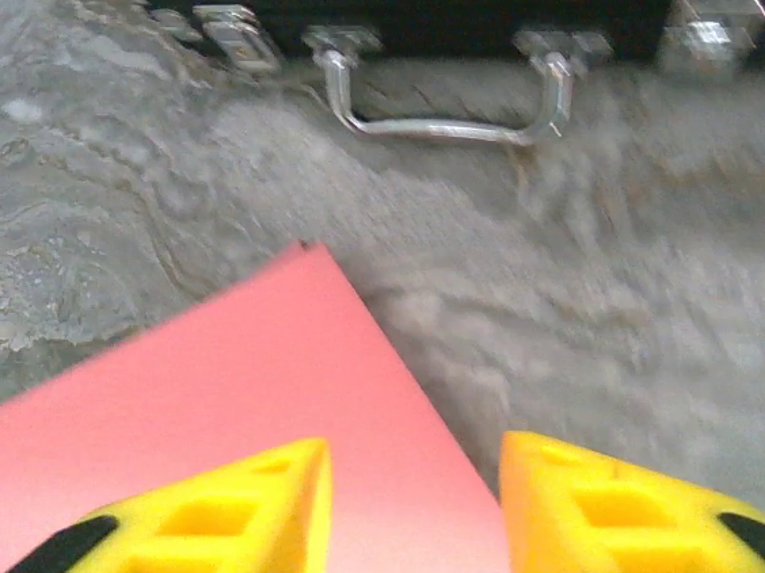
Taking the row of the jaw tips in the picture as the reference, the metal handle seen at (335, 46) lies above it.
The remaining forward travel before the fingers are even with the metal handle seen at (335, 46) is 179 millimeters.
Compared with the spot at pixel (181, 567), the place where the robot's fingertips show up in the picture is higher.
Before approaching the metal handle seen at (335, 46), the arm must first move 33 millimeters left and 58 millimeters up.
